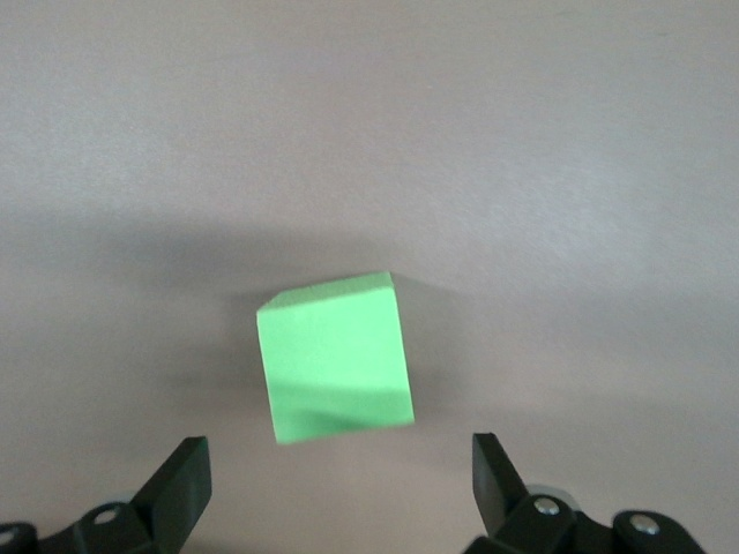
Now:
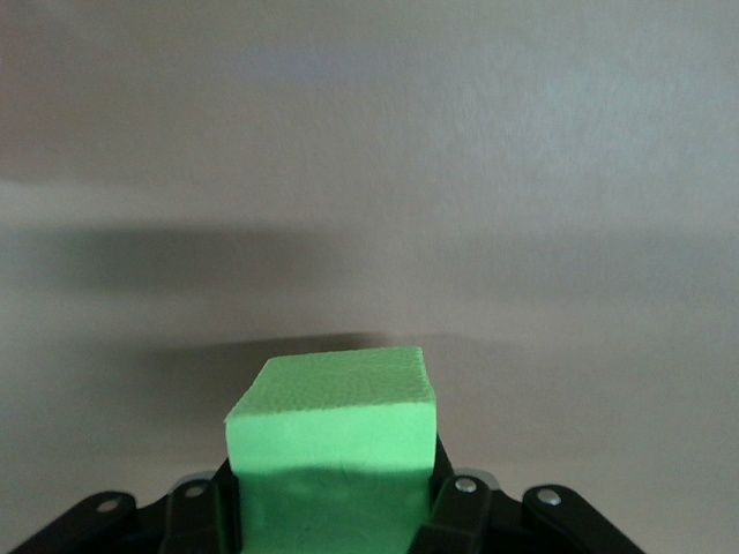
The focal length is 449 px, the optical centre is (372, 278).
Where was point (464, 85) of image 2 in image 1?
[82, 350]
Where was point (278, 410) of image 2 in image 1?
moved
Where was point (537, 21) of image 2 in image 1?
[136, 312]
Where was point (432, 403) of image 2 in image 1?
moved
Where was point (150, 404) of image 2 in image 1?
out of view
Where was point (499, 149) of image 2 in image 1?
[109, 397]
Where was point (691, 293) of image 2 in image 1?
[266, 524]
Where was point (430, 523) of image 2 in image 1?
on the gripper
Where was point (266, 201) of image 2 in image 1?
out of view
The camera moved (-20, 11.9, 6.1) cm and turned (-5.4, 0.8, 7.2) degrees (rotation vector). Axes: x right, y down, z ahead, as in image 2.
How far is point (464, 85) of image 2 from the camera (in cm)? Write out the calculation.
In image 1: (82, 350)
Lens distortion: small
Without the rotation = (82, 350) rotated by (5.4, -0.8, -7.2) degrees = (86, 343)
Disparity in x = 86 − 464 = -378 px
Pixels from centre = 86 − 372 = -286 px
Depth = (focal length × move right − pixels from centre × move ahead) ÷ disparity = (449 × (-20) − (-286) × 6.1) ÷ (-378) = (-8980 − (-1744.6)) ÷ (-378) = -7235.4 ÷ (-378) = 19.1 cm
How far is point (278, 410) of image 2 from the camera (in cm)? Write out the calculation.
In image 1: it moved, so can't triangulate
Depth ≈ 11.5 cm
